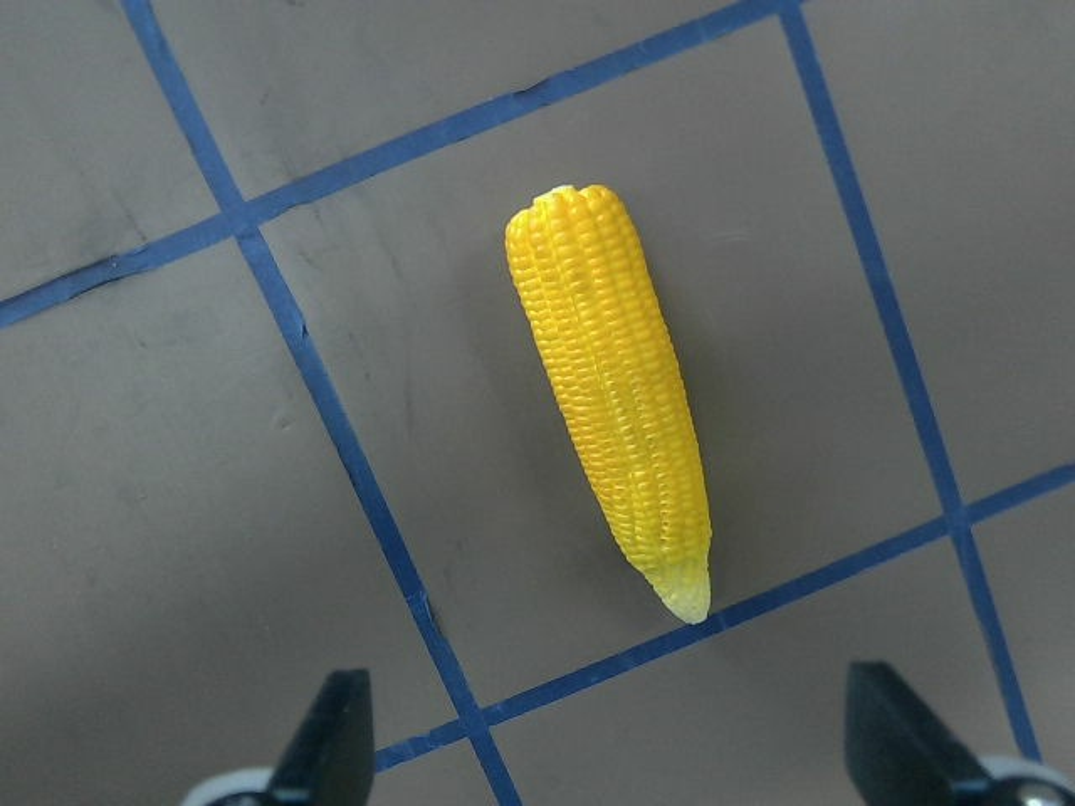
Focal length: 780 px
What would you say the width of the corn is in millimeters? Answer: 48 mm
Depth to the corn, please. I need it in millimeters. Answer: 281 mm
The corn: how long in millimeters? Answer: 183 mm
